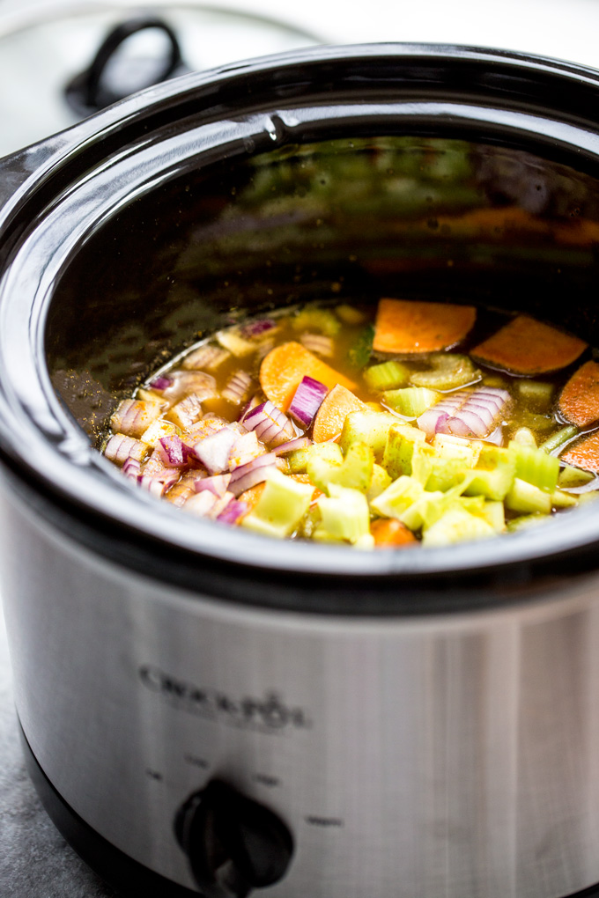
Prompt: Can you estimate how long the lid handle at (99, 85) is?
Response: about 64 millimetres

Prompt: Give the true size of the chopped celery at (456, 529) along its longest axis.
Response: about 21 millimetres

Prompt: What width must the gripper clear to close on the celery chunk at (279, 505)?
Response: about 15 millimetres

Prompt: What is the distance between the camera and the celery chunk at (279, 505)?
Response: about 435 millimetres

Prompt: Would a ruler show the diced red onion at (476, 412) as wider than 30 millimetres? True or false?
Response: false

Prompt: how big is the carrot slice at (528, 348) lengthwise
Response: about 47 millimetres

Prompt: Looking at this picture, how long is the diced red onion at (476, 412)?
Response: about 29 millimetres

